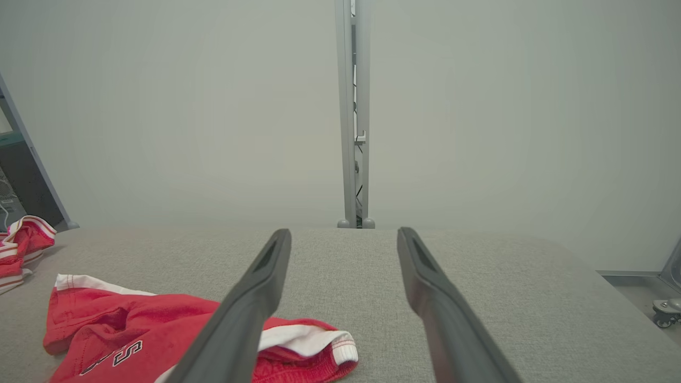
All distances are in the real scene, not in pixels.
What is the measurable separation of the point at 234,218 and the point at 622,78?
1101mm

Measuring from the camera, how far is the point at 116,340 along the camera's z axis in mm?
232

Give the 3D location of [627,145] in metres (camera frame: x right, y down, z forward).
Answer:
(0.739, -0.120, 0.657)

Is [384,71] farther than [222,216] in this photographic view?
No

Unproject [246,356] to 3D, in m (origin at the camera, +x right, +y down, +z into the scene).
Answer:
(-0.024, 0.041, 0.062)

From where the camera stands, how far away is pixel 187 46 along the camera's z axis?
693 millimetres

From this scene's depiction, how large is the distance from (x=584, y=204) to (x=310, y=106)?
0.813 m

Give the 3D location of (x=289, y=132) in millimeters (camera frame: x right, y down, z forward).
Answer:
(-142, -163, 745)

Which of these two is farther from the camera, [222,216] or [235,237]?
[222,216]

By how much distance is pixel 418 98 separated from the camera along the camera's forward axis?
687 millimetres

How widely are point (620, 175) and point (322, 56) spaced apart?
33.46 inches

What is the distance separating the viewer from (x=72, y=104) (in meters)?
0.759

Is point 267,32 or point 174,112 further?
point 174,112

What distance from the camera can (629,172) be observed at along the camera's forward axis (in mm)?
678

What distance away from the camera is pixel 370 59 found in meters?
0.672

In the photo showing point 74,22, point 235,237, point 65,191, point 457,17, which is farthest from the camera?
point 65,191

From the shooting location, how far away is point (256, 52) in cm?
68.6

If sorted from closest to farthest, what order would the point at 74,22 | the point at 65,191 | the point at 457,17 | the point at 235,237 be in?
1. the point at 235,237
2. the point at 457,17
3. the point at 74,22
4. the point at 65,191

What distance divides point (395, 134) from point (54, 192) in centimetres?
112.8

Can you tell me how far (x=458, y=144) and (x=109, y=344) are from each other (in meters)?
0.766

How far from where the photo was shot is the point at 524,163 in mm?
706

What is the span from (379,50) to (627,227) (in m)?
0.871

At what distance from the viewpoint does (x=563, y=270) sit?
0.375 meters
